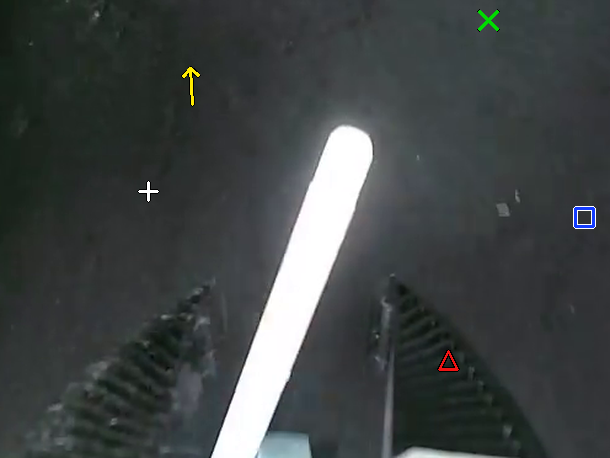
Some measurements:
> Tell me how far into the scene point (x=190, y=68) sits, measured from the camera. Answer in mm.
129 mm
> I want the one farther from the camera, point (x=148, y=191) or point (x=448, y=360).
point (x=148, y=191)
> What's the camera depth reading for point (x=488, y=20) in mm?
129 mm
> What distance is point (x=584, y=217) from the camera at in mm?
147 mm
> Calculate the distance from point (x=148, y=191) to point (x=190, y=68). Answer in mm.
33 mm
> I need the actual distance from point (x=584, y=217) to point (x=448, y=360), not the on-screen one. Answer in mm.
68 mm
